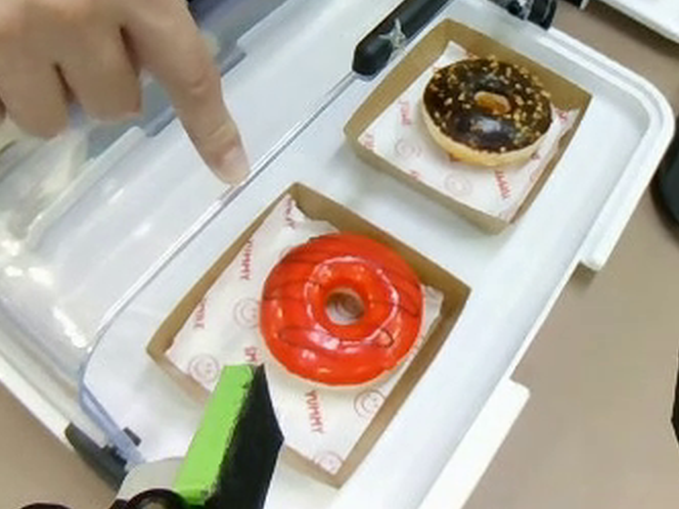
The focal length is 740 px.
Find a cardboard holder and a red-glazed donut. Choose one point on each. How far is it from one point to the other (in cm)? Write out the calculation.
Cardboard holder: at (315, 203), depth: about 45.5 cm
Red-glazed donut: at (342, 264), depth: about 41.5 cm
Difference across the image: about 3.8 cm
Depth difference = 45.5 - 41.5 = 4.0 cm
Distance = sqrt(difference across the image^2 + depth difference^2) = sqrt(3.8^2 + 4.0^2) = 5.5 cm
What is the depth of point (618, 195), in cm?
50.7
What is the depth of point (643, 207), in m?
0.530
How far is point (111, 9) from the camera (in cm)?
21.4
